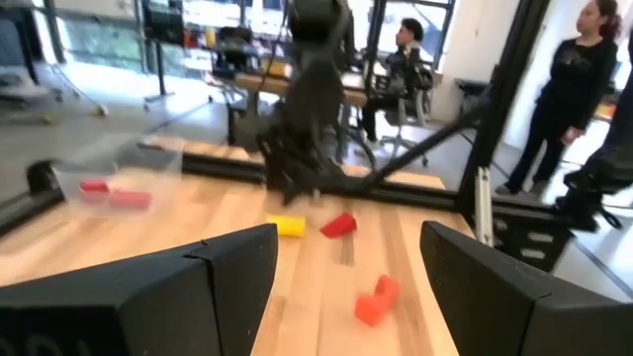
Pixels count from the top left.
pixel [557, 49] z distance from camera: 2.5 m.
